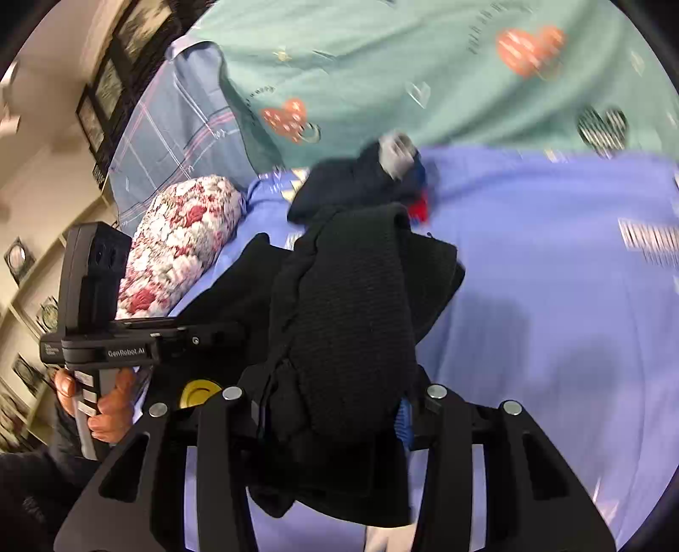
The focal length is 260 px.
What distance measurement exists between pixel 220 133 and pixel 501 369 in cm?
88.4

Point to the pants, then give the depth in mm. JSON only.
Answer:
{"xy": [348, 306], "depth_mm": 94}

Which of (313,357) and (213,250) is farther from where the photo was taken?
(213,250)

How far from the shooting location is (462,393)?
8.41 inches

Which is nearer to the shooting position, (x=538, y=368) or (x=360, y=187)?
(x=538, y=368)

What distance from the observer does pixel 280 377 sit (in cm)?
8.8

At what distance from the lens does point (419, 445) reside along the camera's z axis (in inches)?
2.60

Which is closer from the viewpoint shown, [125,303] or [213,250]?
[125,303]

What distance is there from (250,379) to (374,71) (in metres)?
0.578

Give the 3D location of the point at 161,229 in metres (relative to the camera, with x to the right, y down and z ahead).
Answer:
(-0.522, -0.143, 0.640)

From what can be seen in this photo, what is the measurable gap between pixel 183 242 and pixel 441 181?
63.2 cm

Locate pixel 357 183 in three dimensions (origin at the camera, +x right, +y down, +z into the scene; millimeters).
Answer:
(34, -152, 398)

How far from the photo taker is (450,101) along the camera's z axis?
0.398 metres

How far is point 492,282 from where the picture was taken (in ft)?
0.920

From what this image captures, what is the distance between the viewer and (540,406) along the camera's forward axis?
0.163 metres

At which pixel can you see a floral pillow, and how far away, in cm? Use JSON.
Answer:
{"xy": [178, 246], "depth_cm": 59.7}

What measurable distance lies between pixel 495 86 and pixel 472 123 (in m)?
0.101

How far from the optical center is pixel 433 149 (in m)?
0.468

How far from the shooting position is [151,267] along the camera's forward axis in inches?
22.00
